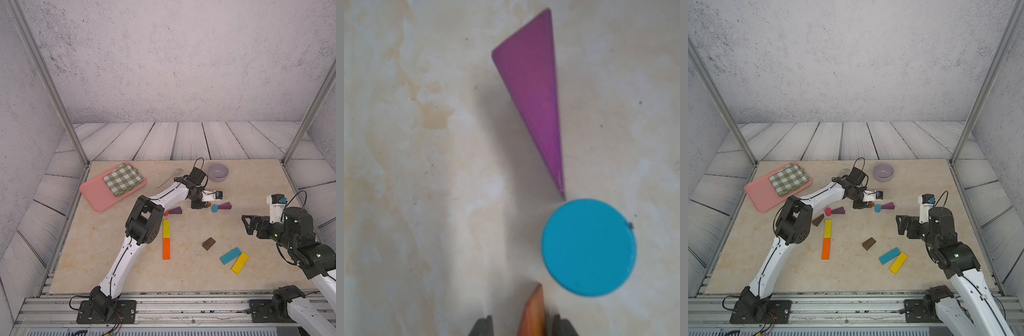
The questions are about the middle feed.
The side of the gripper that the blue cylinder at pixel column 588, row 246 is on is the right.
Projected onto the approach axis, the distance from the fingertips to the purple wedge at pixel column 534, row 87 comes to 2.5 cm.
